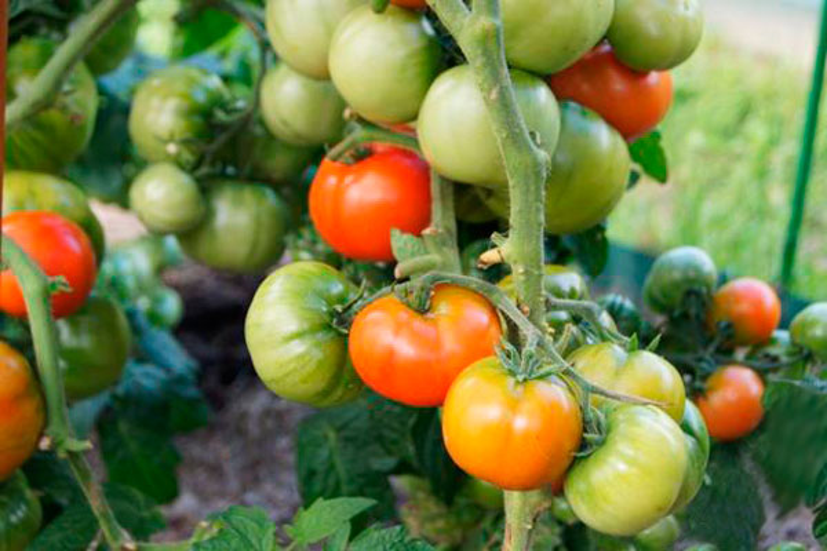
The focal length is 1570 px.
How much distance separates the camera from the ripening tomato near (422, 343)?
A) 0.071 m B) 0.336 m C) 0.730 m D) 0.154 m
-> C)
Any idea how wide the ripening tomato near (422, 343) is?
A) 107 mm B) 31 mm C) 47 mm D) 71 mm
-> D)
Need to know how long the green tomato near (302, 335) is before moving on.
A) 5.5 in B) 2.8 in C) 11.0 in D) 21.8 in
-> B)
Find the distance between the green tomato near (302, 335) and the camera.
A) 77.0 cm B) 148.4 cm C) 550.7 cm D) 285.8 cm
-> A)
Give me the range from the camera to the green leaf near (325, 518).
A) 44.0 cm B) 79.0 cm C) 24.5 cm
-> B)
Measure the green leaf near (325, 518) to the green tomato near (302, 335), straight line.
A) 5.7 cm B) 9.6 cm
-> B)
